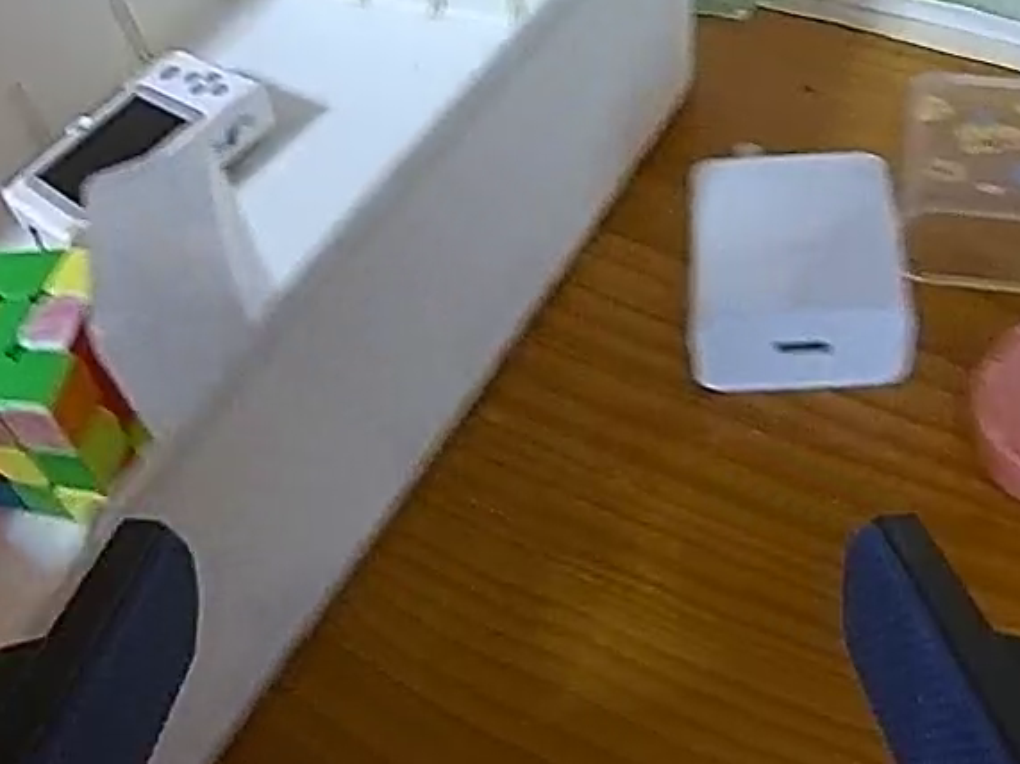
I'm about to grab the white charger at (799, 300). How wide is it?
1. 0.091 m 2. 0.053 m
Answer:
2.
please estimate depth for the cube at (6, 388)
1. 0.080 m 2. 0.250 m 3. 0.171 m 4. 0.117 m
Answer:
2.
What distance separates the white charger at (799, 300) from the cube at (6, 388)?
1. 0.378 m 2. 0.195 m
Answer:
2.
